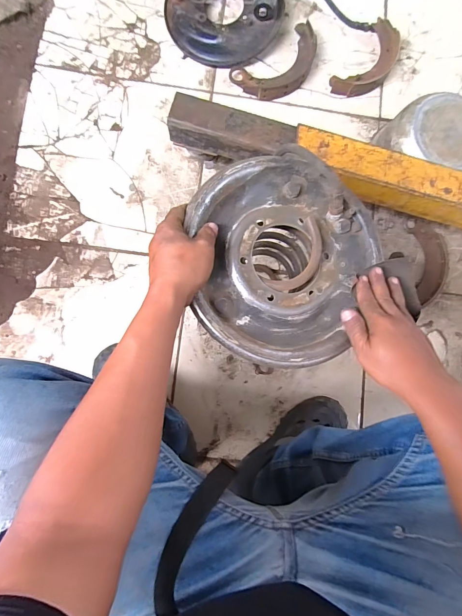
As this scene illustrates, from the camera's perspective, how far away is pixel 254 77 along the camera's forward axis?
74.0 cm

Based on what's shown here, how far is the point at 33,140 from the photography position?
2.351ft

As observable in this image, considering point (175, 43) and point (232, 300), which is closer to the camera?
point (232, 300)

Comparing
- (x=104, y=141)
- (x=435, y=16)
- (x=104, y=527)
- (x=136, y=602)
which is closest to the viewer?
(x=104, y=527)

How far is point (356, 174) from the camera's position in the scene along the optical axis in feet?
1.926

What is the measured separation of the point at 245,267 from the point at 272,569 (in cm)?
32.2

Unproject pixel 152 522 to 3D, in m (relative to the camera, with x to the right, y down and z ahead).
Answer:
(-0.073, 0.201, 0.309)

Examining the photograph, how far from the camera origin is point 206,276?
0.368 m

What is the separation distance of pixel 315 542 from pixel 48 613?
0.262 m

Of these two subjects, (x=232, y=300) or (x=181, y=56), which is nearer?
(x=232, y=300)

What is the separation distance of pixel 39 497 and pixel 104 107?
0.786m

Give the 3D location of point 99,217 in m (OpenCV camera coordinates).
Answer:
(-0.283, -0.196, 0.708)

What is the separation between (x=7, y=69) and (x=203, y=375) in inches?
31.37

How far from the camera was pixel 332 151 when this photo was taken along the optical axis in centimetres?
58.2

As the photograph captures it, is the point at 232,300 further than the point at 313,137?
No

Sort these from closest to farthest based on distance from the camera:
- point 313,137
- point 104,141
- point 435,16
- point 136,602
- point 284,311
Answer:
point 136,602, point 284,311, point 313,137, point 104,141, point 435,16

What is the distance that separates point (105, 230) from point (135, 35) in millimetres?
463

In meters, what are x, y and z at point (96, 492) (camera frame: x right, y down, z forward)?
(-0.096, 0.132, 0.235)

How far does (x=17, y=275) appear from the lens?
0.689 meters

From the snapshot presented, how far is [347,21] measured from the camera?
785 mm

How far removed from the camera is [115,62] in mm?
748

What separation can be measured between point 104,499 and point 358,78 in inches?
36.13

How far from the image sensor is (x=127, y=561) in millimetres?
293
